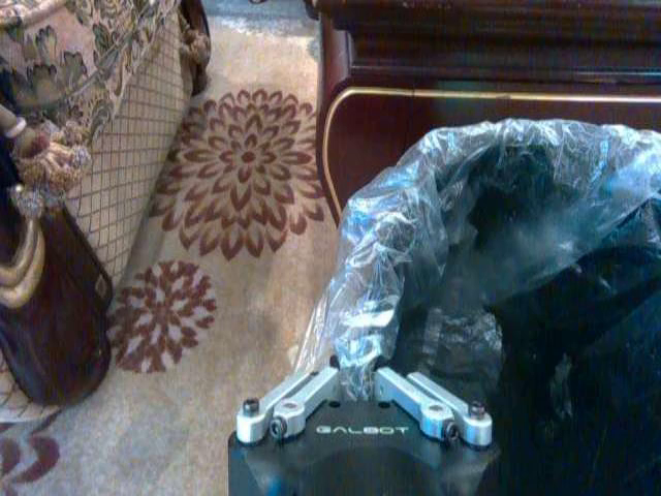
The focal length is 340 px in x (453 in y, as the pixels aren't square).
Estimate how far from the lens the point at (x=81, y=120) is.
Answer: 49.3 cm
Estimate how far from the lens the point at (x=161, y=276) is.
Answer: 77.3 cm
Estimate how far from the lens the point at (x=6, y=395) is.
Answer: 47.0 cm
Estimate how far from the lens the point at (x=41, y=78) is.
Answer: 43.6 cm
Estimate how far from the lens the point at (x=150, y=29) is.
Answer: 64.4 cm
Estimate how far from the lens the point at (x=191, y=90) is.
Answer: 106.9 cm
